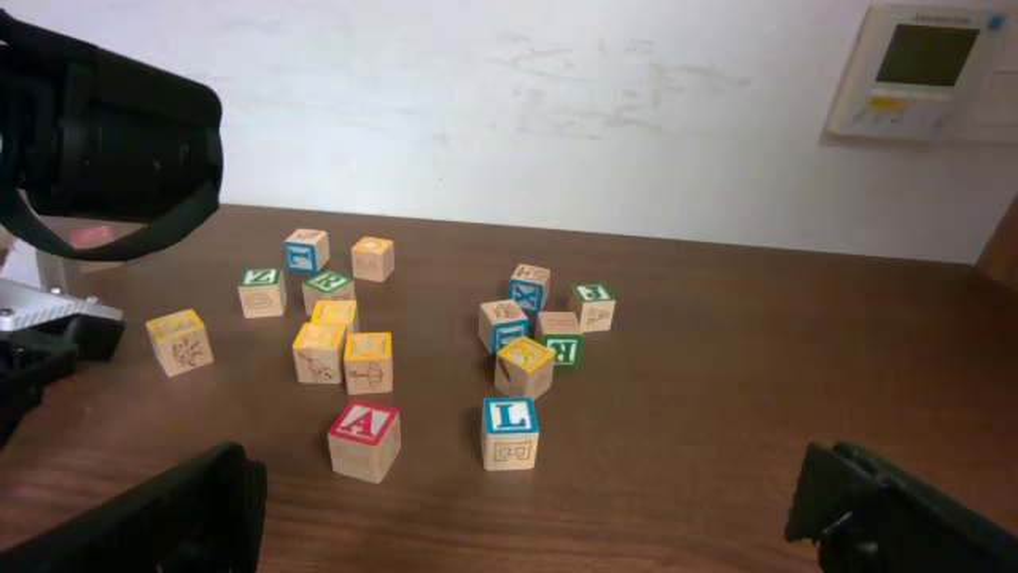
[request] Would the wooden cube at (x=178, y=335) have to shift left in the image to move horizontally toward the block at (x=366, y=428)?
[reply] No.
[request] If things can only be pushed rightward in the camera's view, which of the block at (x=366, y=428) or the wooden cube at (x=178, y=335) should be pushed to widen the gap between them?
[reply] The block.
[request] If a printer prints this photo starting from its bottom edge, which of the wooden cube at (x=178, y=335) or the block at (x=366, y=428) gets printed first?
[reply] The block.
